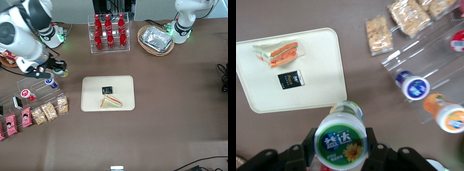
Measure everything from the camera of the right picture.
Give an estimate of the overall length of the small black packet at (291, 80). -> about 7.4 cm
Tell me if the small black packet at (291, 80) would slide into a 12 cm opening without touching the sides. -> yes
